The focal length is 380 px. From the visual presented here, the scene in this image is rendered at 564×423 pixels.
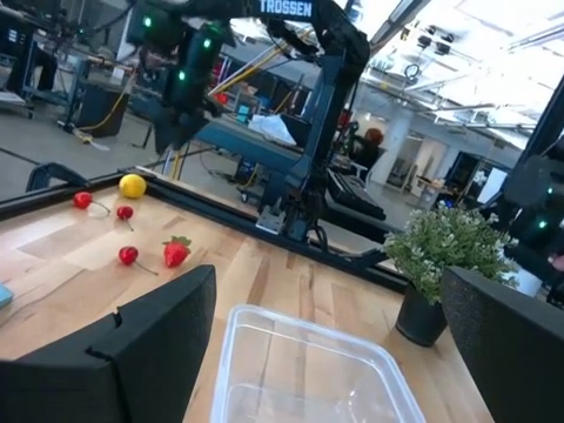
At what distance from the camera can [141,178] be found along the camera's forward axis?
735mm

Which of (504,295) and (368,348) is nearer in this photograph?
(504,295)

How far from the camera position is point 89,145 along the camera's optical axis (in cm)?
348.6

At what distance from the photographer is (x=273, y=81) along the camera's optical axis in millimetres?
3886

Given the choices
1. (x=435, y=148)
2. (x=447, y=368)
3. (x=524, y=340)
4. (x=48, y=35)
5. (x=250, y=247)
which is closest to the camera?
(x=524, y=340)

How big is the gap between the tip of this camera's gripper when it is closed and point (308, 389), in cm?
31.9

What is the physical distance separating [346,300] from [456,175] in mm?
4087

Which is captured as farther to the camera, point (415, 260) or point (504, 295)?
point (415, 260)

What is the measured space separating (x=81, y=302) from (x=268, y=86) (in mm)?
3767

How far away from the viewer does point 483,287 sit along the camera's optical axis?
8.6 centimetres

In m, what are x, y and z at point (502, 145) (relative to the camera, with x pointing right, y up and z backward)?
(2.521, 0.759, -4.240)

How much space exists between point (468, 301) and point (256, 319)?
0.301 meters

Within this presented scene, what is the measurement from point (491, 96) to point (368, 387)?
4.701 metres

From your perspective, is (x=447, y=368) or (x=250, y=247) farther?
(x=250, y=247)

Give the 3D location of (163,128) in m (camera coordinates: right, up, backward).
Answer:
(-0.170, 0.120, -0.557)

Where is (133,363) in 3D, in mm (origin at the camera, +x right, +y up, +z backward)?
(-24, -25, -63)

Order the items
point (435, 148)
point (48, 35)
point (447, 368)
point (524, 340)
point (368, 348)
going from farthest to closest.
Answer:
point (435, 148)
point (48, 35)
point (447, 368)
point (368, 348)
point (524, 340)

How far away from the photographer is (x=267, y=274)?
61.7cm

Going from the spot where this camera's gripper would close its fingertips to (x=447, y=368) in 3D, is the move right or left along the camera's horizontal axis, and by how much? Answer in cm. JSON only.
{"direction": "right", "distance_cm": 22.4}

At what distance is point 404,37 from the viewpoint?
14.398 feet

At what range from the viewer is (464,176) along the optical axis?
4204 millimetres

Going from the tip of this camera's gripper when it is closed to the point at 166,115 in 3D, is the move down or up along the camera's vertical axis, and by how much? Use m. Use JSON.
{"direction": "up", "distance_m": 0.157}

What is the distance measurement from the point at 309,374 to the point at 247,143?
28.12 inches

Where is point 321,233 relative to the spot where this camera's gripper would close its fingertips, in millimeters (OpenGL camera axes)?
(67, -24, -668)

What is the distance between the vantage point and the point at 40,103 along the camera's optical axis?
3758 mm

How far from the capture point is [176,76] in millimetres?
539

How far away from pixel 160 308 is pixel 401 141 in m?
4.778
